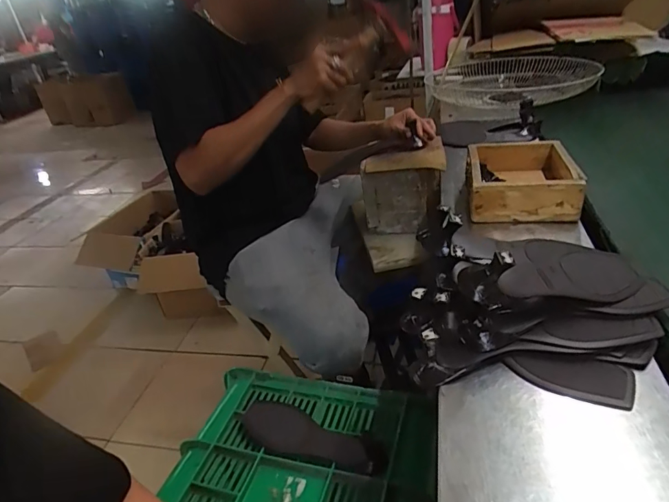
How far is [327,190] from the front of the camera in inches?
47.17

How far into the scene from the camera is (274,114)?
790mm

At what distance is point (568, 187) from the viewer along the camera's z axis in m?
0.625

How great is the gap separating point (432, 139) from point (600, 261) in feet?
1.603

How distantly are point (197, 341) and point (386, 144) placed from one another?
1303 mm

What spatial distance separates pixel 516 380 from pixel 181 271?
5.187 ft

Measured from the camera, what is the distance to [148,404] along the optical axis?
1.692m

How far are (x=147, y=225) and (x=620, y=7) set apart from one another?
244.4 centimetres

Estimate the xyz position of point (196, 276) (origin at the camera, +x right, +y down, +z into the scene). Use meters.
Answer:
(-0.540, 0.101, 1.752)

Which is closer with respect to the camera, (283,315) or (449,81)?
(283,315)

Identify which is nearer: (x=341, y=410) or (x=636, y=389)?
(x=636, y=389)

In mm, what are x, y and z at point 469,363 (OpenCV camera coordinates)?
(130, 108, 431)

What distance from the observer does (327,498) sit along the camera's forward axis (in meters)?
0.583

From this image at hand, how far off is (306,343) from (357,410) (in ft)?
0.449

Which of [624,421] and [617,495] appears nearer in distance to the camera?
[617,495]

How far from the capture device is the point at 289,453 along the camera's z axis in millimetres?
635

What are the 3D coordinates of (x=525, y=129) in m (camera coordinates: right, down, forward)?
(0.424, -0.270, 0.992)

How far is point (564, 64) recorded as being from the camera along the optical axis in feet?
4.355

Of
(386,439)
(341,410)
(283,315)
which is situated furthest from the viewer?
(283,315)

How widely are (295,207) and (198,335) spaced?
40.26 inches

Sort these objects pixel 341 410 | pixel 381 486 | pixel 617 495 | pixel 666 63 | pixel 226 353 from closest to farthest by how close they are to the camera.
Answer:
1. pixel 617 495
2. pixel 381 486
3. pixel 341 410
4. pixel 666 63
5. pixel 226 353

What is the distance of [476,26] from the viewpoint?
1546mm

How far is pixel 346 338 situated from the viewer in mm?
725
